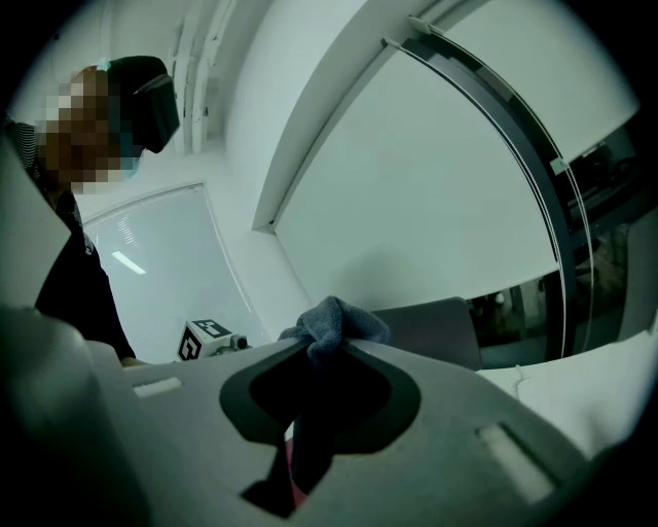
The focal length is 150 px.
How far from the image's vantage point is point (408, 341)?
1.312 feet

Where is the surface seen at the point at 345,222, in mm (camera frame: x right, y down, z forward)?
(69, -163, 655)

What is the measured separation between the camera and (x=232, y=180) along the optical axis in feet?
3.548

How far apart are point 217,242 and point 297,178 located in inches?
27.37

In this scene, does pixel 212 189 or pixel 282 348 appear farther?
pixel 212 189

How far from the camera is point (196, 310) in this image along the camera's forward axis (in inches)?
31.13

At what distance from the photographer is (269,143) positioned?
58.5cm

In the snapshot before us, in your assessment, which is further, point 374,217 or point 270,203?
point 270,203

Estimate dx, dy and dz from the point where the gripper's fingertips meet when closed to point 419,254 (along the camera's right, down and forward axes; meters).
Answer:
(0.305, -0.072, 0.364)

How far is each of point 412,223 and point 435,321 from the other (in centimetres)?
30.1

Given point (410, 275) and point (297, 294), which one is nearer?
point (410, 275)

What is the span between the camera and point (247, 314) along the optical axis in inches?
35.88

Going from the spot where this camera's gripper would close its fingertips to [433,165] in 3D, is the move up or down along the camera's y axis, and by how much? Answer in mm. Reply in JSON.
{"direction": "up", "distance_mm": 327}

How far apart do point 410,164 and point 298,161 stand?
54.4 centimetres

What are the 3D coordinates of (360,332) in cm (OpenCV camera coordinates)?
(2.3, 5.4, 10.9)

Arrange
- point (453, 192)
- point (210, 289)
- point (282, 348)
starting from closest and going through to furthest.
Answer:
point (282, 348) → point (453, 192) → point (210, 289)

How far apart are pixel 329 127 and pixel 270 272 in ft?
3.056

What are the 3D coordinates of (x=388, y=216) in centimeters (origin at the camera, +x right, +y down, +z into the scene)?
(20.3, -15.3, 51.1)

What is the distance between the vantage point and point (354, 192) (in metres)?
0.577

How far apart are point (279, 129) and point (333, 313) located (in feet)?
2.422

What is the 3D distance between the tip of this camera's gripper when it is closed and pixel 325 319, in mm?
11

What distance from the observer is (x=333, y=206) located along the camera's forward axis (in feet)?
2.214

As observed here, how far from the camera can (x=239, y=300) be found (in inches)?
35.91

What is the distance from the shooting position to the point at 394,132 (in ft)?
1.277

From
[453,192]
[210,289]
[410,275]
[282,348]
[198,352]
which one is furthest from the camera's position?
[210,289]

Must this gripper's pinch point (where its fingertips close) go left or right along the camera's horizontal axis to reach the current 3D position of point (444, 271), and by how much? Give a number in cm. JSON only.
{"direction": "right", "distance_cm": 36.9}

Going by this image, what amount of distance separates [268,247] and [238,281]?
1.078ft
